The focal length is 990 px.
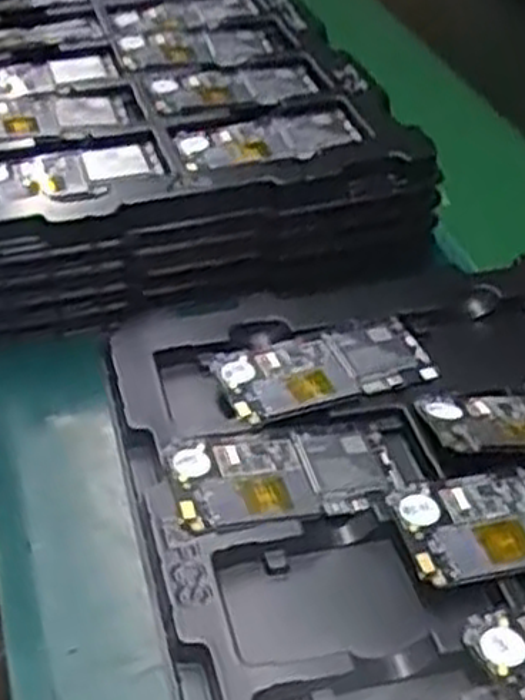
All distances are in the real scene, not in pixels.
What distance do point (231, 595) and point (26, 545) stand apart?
0.12 metres

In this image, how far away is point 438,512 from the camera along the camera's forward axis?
0.50m

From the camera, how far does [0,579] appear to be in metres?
0.51

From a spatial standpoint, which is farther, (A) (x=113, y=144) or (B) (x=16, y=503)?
(A) (x=113, y=144)

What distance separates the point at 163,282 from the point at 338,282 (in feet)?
0.39

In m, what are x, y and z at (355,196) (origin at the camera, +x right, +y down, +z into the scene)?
(0.062, -0.102, 0.676)

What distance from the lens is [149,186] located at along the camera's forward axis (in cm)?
64.4

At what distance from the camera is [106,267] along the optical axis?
63.1 centimetres

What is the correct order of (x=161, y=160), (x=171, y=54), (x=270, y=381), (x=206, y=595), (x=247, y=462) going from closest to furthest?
1. (x=206, y=595)
2. (x=247, y=462)
3. (x=270, y=381)
4. (x=161, y=160)
5. (x=171, y=54)

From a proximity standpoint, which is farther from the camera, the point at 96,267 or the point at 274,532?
the point at 96,267

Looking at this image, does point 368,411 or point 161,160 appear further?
point 161,160

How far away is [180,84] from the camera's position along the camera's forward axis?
776 millimetres

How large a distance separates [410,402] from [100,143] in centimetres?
30.3

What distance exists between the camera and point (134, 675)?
1.481ft

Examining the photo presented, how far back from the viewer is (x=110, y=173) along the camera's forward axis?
692 millimetres

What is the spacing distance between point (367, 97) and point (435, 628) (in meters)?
0.42

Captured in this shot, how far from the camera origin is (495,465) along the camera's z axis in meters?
0.53

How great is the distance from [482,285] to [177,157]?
0.733 feet

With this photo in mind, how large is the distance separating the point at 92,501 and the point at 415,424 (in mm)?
188

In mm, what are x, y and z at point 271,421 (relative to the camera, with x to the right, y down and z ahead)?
(5, 41, 564)

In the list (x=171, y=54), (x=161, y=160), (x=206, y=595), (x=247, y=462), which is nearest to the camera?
(x=206, y=595)

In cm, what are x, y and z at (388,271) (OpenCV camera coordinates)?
(8.5, -5.2, 67.8)

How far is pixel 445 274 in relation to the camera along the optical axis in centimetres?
68.3
